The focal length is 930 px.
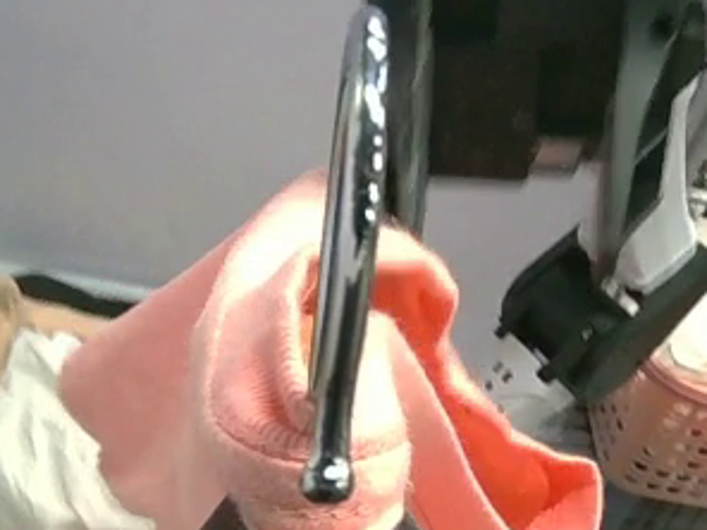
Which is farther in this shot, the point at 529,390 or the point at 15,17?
the point at 15,17

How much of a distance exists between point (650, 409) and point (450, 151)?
62.5cm

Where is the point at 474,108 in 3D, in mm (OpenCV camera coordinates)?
(43, -55, 341)

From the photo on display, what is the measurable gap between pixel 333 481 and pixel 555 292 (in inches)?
22.54

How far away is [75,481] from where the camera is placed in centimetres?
65.6

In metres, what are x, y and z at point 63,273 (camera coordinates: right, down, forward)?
(-0.293, 0.009, 0.933)

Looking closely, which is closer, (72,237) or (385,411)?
(385,411)

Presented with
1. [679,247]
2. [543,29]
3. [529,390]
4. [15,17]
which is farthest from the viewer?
[15,17]

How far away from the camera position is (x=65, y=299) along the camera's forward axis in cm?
87.9

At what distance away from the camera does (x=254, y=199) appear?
89.1cm

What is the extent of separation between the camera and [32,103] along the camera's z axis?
32.61 inches

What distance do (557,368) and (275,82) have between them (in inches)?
14.23

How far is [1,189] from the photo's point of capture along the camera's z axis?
0.876 m

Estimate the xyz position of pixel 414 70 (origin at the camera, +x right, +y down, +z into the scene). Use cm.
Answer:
(1.9, -6.1, 30.7)

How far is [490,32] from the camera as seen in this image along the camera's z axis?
1.084 feet

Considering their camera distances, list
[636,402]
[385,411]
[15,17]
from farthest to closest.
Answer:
[636,402] → [15,17] → [385,411]

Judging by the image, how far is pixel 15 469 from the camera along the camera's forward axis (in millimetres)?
652

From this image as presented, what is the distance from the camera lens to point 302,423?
110 millimetres

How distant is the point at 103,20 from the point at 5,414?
33.7cm

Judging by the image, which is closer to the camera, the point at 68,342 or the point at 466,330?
the point at 68,342

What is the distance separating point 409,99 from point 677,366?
2.095 feet

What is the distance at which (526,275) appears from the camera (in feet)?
2.233

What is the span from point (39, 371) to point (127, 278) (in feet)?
0.851
